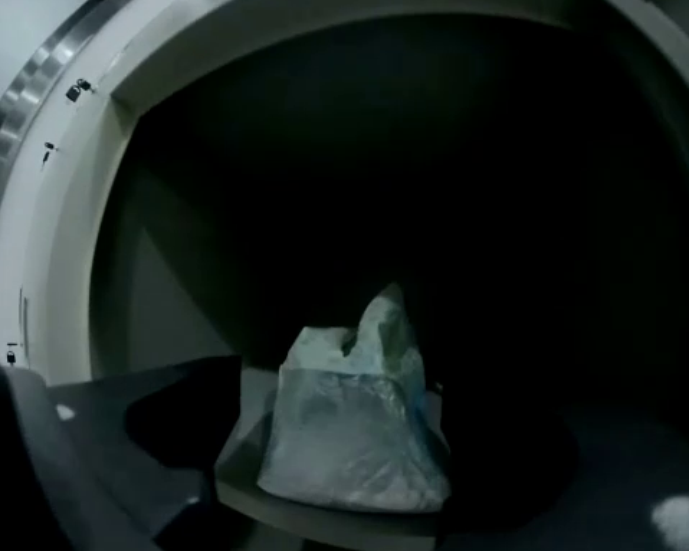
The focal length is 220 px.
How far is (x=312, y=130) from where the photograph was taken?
0.112 meters

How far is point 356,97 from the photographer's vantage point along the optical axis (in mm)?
90

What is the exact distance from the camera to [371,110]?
9.7 centimetres

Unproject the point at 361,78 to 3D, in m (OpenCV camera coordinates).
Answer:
(0.009, -0.092, 0.079)

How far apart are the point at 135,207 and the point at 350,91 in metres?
0.148

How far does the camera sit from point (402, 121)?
102 millimetres

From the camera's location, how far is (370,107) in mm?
95

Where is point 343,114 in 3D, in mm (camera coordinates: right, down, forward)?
(0, -88, 101)

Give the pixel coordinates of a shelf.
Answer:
(334, 524)

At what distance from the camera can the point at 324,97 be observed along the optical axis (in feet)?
0.297

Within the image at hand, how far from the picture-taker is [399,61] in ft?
0.224

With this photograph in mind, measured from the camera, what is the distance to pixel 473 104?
84 millimetres
